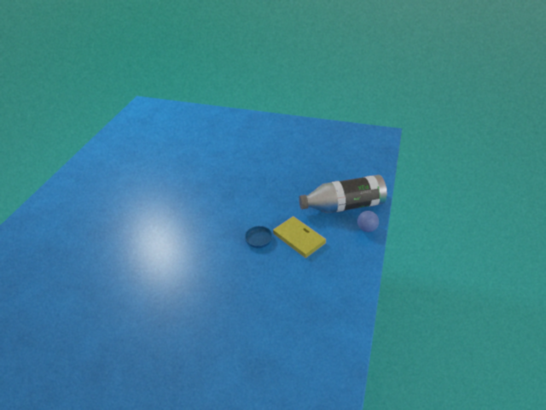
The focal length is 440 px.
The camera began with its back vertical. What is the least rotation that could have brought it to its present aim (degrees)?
42

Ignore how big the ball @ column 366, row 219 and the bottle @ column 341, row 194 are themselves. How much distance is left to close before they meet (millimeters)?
26

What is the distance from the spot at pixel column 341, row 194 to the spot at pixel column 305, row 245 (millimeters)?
136

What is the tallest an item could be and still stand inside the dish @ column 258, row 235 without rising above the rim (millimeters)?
9

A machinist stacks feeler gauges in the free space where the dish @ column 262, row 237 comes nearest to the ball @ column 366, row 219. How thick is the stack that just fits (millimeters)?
175

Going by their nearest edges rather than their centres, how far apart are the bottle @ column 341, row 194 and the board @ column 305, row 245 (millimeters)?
22

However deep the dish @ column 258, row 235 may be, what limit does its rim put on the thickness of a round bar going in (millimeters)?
53

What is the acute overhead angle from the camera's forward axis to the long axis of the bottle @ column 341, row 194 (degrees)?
80

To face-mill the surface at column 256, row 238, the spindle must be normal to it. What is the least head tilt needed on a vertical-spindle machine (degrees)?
1

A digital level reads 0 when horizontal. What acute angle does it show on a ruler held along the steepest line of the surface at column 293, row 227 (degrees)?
0

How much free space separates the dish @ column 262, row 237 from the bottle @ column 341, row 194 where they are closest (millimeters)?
83

